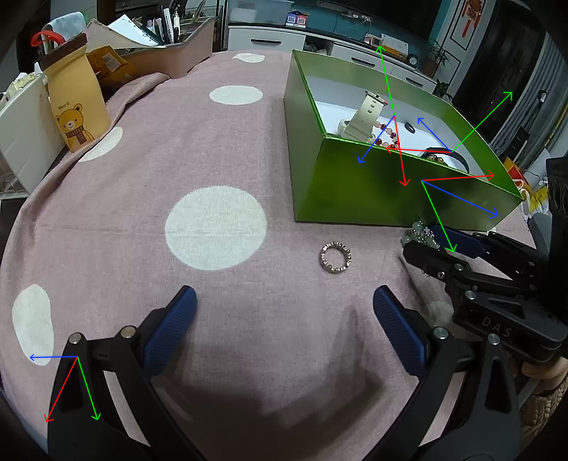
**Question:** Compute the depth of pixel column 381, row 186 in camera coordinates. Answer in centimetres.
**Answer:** 12.5

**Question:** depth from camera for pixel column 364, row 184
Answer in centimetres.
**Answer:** 12.3

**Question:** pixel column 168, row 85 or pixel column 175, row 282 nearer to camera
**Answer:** pixel column 175, row 282

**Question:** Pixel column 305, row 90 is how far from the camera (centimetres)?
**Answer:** 12.9

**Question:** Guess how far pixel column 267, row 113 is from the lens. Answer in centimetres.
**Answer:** 23.3

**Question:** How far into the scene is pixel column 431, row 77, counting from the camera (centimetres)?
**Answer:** 154.5

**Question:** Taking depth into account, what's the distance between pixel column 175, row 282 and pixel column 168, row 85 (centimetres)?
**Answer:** 31.0

